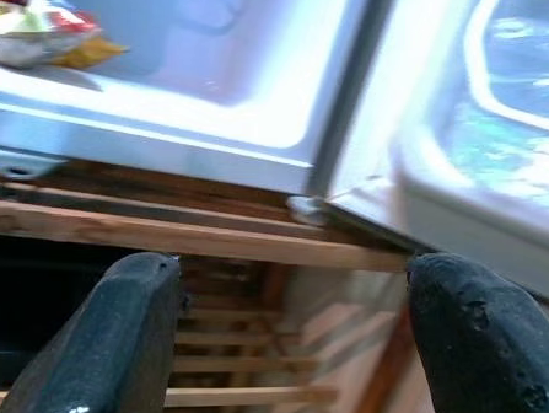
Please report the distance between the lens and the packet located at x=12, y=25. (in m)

0.294 meters

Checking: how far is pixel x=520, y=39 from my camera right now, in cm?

20.5 centimeters

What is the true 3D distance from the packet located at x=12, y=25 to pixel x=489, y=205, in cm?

28.5 centimeters

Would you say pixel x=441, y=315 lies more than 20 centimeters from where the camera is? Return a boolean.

false

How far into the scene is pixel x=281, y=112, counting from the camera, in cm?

37.9 centimeters

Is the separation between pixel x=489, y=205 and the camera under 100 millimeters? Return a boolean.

false

